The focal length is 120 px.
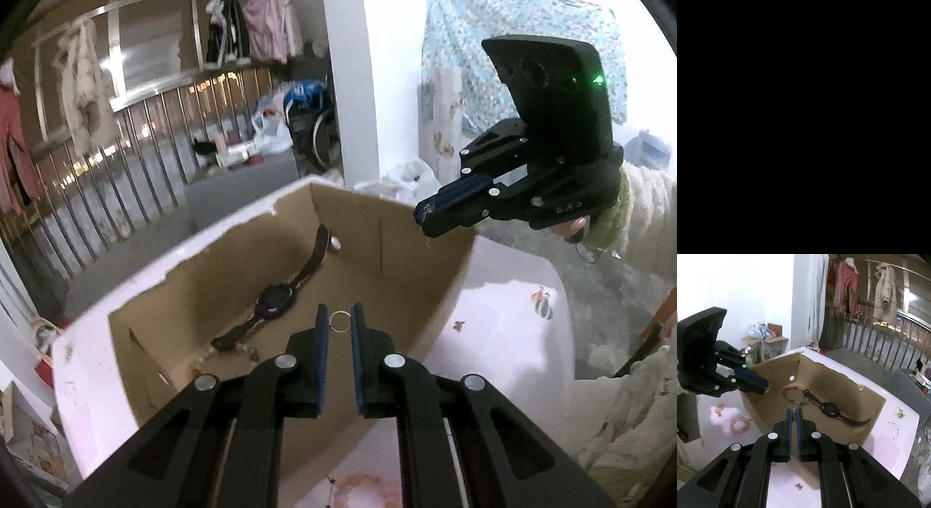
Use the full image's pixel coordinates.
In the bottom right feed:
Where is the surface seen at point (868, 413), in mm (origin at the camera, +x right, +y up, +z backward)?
(173, -85, -279)

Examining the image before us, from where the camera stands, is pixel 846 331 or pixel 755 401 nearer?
pixel 755 401

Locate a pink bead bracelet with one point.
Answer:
(739,425)

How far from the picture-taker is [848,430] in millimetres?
287

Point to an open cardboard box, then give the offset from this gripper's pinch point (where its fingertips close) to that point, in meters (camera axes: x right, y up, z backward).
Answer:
(868, 410), offset (0.184, -0.037, -0.150)

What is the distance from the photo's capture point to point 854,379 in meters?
0.506

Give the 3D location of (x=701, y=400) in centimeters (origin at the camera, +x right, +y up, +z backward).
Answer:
(-37.1, -6.7, -31.1)

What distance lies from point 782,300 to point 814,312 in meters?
0.407

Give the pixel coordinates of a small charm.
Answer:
[799,486]

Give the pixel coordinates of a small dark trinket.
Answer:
(794, 412)

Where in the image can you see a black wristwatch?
[830,409]

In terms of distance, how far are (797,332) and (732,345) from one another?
879 millimetres

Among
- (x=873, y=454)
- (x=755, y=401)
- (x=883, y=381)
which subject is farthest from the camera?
(x=883, y=381)

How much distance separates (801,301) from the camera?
1.154m

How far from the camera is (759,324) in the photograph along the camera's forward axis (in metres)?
1.313

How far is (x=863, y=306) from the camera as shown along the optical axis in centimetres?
165.8

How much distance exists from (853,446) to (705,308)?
1.669 m

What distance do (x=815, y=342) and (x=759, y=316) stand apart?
85.7 cm

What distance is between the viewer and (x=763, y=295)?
1268 millimetres

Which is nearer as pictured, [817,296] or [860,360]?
[817,296]

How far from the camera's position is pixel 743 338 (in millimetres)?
1346

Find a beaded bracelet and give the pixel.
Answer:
[793,395]

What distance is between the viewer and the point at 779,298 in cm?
116.3
